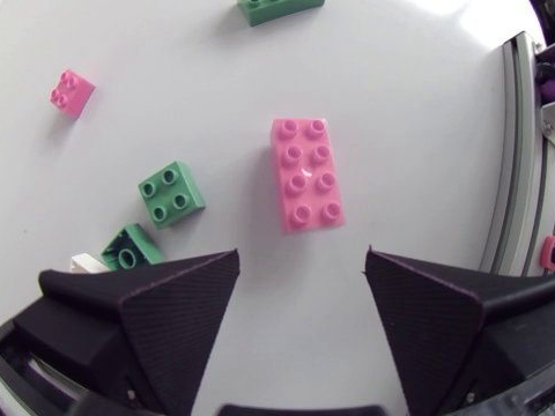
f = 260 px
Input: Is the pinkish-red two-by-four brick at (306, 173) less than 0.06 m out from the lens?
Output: No.
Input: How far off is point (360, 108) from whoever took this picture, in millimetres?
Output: Point (360, 108) sits about 164 mm away.
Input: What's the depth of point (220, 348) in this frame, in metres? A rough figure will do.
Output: The depth is 0.17 m.
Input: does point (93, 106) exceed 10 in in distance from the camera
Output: No.
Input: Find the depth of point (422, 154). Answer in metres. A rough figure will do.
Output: The camera is 0.17 m from point (422, 154).
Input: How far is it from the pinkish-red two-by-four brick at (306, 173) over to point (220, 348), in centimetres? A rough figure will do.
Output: Looks like 14 cm.
